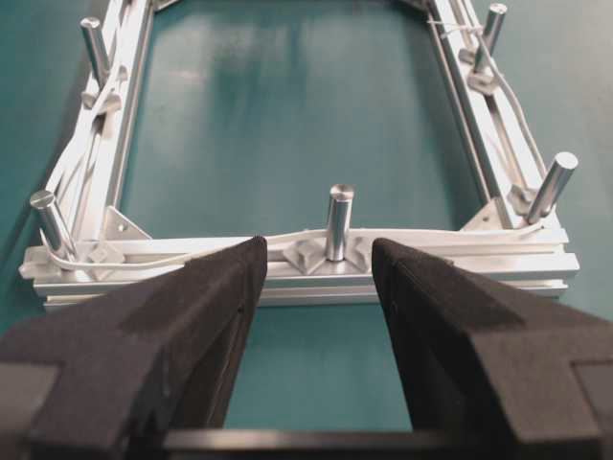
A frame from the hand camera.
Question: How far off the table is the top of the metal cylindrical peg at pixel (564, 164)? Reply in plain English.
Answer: Measured up from the table, the highest point of the metal cylindrical peg at pixel (564, 164) is at 0.09 meters.

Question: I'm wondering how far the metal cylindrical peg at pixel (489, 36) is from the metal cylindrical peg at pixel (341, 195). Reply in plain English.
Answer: Measured point to point, the metal cylindrical peg at pixel (341, 195) and the metal cylindrical peg at pixel (489, 36) are 0.21 meters apart.

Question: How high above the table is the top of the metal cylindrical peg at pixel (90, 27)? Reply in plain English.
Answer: The top of the metal cylindrical peg at pixel (90, 27) is 0.09 meters above the table.

